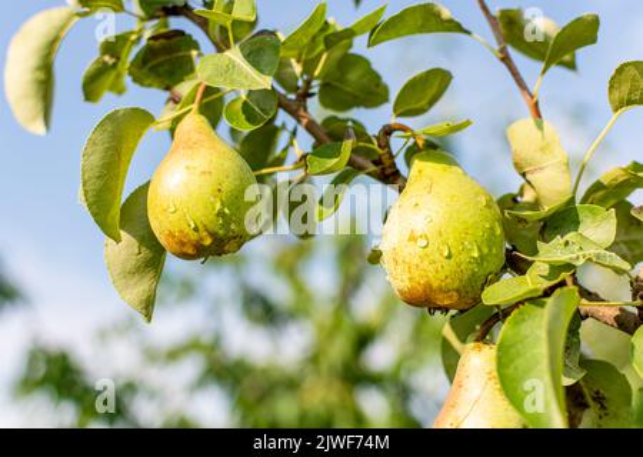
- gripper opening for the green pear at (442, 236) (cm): 6.5
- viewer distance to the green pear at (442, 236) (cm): 68.2
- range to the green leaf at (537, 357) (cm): 61.7
